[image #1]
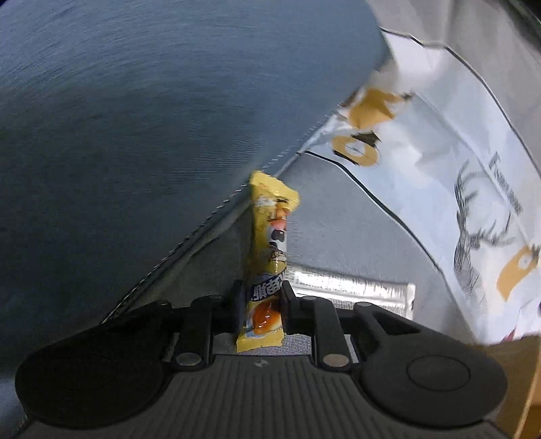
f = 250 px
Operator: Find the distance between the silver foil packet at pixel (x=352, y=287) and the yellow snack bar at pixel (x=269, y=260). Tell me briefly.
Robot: I'd say 9.1 cm.
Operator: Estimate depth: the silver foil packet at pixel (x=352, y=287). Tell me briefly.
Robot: Looks like 19.3 cm.
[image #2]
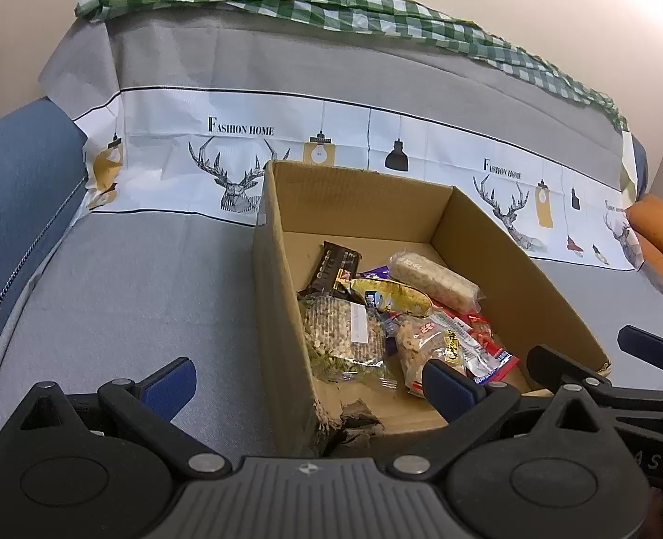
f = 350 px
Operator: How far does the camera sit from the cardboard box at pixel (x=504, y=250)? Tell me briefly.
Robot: Roughly 39.2 cm.
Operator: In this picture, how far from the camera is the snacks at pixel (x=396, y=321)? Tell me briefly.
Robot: Maybe 31.6 cm.
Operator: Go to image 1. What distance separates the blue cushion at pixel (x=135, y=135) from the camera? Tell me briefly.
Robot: It's 5.8 cm away.
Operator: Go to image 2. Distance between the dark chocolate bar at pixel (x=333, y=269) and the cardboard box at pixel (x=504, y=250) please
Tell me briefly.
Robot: roughly 21.3 cm
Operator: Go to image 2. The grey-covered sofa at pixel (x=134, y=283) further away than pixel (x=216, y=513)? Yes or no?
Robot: yes
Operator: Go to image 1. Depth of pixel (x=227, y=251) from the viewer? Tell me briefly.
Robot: Somewhere near 18.7 cm.
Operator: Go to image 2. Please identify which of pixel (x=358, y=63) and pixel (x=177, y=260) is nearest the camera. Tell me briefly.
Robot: That would be pixel (x=177, y=260).
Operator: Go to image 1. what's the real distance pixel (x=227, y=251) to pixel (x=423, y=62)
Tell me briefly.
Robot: About 28.4 cm apart.
